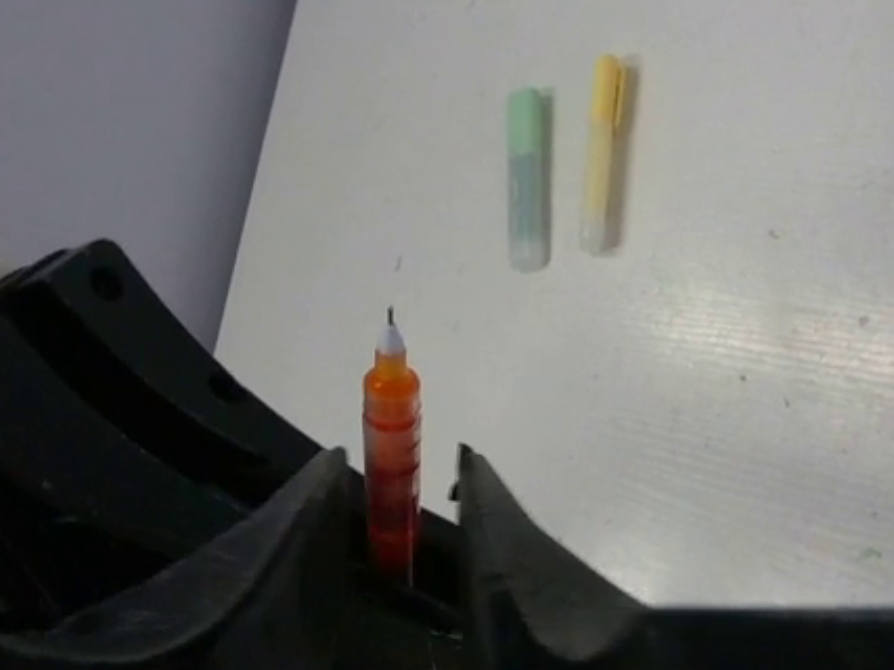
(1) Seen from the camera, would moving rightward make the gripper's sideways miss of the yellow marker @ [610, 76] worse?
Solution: no
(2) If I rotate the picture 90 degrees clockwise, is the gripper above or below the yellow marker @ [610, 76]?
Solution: above
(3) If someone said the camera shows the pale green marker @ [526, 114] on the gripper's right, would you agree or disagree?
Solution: agree
